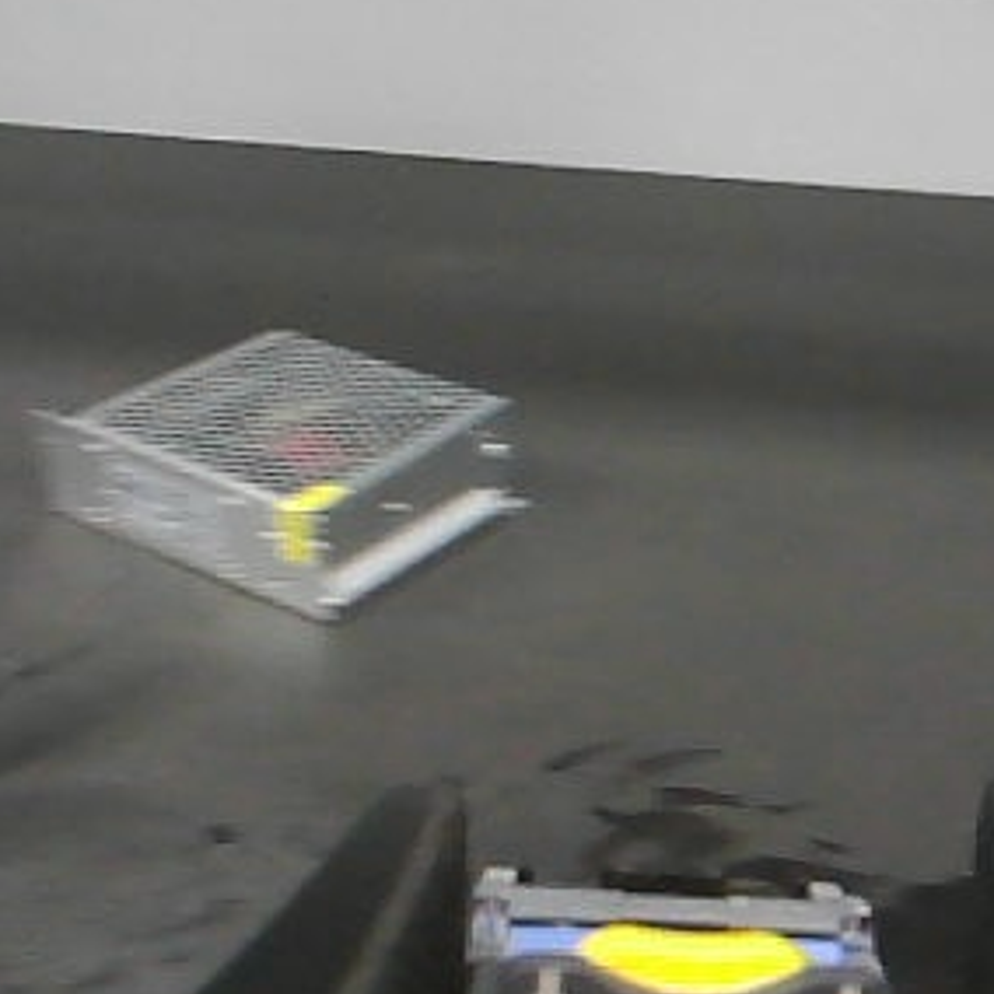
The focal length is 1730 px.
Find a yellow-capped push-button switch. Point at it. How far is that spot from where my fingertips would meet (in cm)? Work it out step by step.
Where the fingertips would meet: at (721, 913), depth ~ 12.0 cm
Yellow-capped push-button switch: at (663, 957), depth ~ 10.8 cm
Ahead = object depth - fingertip depth = 10.8 - 12.0 = -1.2 cm
Right of the fingertips ~ -0.4 cm
Down from the fingertips ~ 0.0 cm
Distance = sqrt(ahead**2 + right**2 + down**2) = sqrt((-1.2)**2 + (-0.4)**2 + 0.0**2) = 1.3 cm
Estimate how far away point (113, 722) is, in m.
0.50
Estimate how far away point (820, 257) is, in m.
0.85
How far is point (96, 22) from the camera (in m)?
0.97
